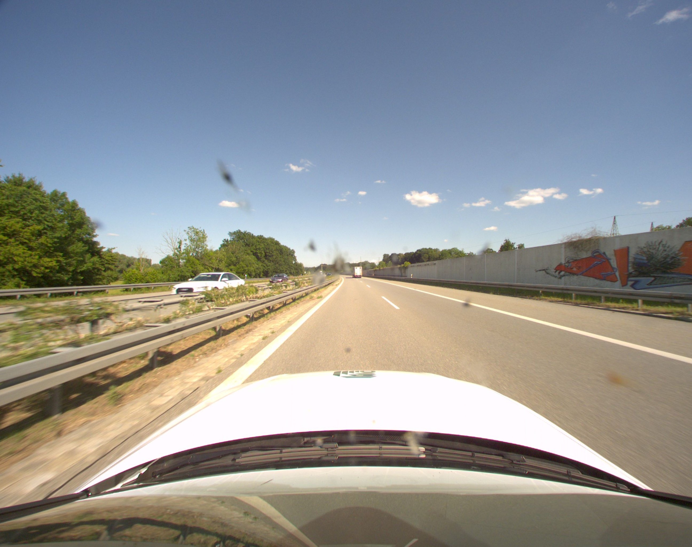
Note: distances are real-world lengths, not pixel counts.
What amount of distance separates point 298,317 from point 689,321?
11369 mm

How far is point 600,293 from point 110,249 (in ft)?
188

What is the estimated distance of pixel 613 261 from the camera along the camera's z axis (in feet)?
39.4

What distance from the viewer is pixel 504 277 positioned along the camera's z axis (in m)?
19.9

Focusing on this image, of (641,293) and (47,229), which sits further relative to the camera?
(47,229)

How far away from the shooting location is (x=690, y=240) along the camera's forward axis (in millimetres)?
9499

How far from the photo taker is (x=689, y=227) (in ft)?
31.2

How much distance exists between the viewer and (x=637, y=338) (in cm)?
563

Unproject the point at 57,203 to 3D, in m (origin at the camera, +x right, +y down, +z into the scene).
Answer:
(-33.48, -7.72, 29.56)

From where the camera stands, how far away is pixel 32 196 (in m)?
24.9

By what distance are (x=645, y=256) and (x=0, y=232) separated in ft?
148

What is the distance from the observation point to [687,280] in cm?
958

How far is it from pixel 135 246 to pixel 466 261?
173 feet

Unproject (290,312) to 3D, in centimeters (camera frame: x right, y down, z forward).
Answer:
(-245, 166, 1059)

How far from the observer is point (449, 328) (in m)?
6.90

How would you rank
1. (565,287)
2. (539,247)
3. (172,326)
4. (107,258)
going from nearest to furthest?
(172,326) → (565,287) → (539,247) → (107,258)

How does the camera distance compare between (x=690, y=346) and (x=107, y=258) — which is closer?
(x=690, y=346)

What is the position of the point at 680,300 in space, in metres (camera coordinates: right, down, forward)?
(9.94, 0.86, 7.79)

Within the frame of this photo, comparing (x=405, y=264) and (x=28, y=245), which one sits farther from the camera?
(x=405, y=264)

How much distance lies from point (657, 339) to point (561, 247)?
1106cm

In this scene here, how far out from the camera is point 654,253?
34.5ft

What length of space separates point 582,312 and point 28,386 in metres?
12.8

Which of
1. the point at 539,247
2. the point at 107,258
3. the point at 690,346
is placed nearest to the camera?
the point at 690,346
